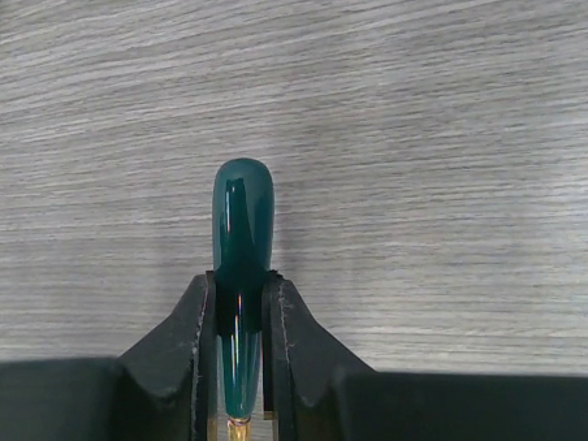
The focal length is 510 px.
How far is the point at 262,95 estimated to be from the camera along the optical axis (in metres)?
0.207

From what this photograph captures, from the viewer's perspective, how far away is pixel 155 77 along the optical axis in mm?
219

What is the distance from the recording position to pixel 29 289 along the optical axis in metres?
0.265

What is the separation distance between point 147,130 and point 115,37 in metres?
0.043

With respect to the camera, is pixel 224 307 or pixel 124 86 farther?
pixel 124 86

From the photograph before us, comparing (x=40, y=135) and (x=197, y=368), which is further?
(x=40, y=135)

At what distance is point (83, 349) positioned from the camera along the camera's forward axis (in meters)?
0.261

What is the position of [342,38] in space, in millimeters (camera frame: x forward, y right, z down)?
(194, 18, -68)

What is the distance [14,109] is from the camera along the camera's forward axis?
24.4 centimetres

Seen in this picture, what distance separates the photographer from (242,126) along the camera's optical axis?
21.2cm

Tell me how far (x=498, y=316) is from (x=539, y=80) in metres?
0.086

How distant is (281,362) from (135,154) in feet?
0.556

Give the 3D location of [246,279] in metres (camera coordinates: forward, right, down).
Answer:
(0.138, -0.013, 0.016)

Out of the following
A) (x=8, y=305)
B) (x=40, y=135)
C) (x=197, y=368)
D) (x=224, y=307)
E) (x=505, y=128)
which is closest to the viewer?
(x=197, y=368)

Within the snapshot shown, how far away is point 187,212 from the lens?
0.745 feet

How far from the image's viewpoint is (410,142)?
19.4 centimetres

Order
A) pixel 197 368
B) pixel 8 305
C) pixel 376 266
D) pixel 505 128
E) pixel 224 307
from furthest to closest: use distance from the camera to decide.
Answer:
pixel 8 305, pixel 376 266, pixel 505 128, pixel 224 307, pixel 197 368

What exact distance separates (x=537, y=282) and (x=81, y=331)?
0.215 metres

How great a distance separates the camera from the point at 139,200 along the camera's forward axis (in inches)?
9.18

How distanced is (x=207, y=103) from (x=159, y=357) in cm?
14.9

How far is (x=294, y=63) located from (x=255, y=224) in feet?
0.297

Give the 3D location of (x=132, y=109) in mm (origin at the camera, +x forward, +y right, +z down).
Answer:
(225, -73, -50)

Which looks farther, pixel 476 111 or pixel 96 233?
pixel 96 233
